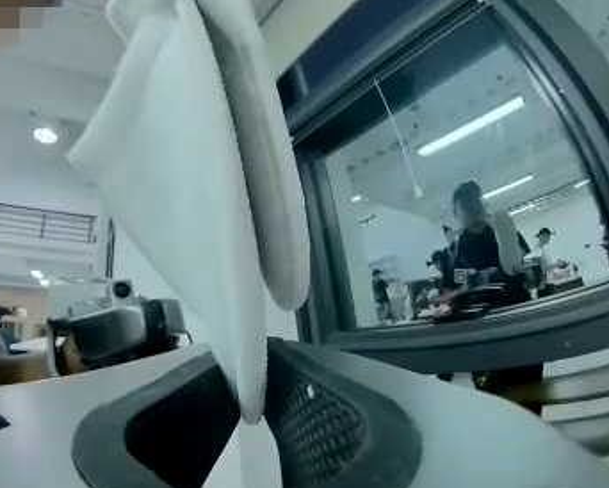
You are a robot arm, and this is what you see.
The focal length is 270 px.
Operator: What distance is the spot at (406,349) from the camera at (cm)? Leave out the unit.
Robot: 63
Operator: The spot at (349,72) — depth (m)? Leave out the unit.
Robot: 0.76
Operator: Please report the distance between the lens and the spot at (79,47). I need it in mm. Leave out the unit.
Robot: 1108
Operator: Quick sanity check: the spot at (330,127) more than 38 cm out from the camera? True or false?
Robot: True
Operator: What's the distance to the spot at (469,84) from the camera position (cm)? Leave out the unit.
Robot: 67
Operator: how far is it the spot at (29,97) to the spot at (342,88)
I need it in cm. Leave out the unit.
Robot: 209
